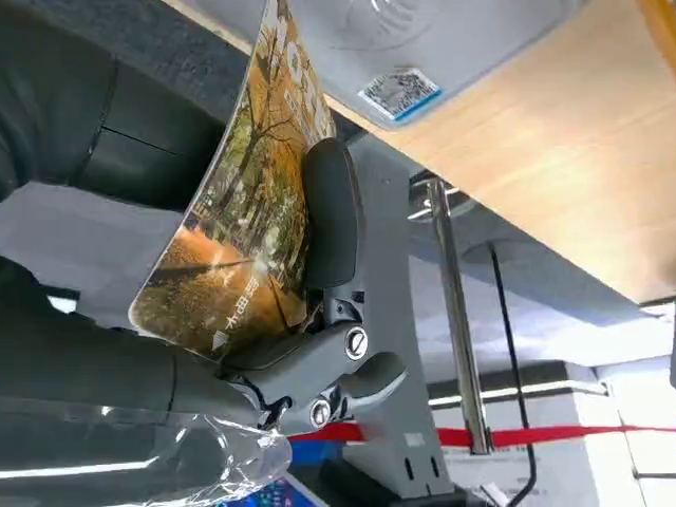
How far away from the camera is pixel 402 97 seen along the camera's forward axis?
0.580ft

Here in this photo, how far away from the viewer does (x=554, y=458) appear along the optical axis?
461.3 cm

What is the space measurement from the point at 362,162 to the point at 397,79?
4.307 ft

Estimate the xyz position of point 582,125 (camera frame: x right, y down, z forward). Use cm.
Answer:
(12.7, -6.7, 24.6)

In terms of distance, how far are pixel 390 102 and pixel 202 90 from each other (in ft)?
3.89

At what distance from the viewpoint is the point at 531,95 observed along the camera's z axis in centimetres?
22.4

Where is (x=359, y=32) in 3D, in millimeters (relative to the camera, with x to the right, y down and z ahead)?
(7, -72, 149)

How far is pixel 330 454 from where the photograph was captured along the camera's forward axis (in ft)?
3.74

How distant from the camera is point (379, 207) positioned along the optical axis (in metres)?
1.44

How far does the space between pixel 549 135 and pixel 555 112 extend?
19mm

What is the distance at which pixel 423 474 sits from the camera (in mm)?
1078

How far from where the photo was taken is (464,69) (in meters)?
0.17

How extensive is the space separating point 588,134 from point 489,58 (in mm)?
122

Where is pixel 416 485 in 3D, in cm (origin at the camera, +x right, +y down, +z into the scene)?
(17.8, 53.1, 104.9)

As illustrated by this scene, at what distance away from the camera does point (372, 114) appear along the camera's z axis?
0.602ft

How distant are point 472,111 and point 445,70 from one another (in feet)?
0.23

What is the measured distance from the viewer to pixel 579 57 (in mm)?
205

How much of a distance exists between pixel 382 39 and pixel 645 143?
0.635ft
